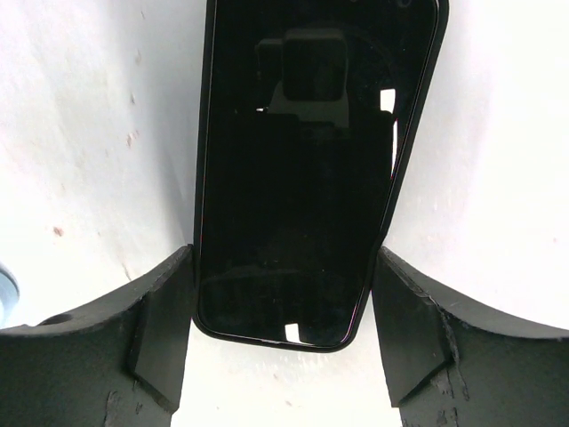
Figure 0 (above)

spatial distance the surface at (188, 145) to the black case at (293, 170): 5 cm.
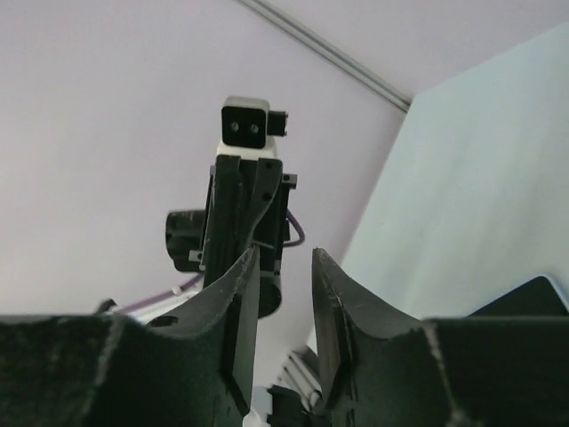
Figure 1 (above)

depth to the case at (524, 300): 40 cm.
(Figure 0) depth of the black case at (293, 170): 13 cm.
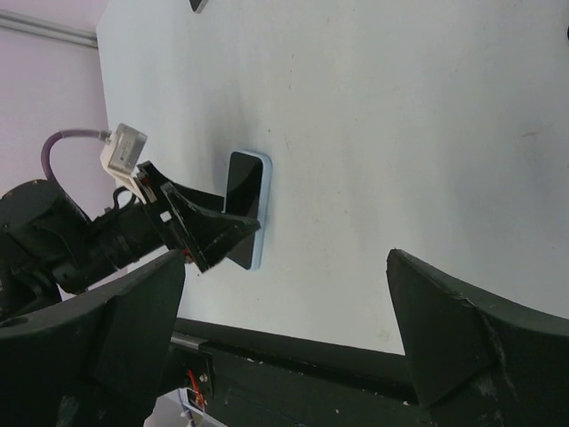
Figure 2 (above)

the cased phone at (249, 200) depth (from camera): 44 cm.
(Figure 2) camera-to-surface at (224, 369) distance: 53 cm.
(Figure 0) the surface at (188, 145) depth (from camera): 14 cm.
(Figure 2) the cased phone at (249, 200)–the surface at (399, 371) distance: 25 cm.
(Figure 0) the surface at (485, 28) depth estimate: 12 cm.
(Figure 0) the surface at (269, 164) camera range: 13 cm.
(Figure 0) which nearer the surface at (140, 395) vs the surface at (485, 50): The surface at (140, 395).
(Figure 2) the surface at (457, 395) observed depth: 9 cm.
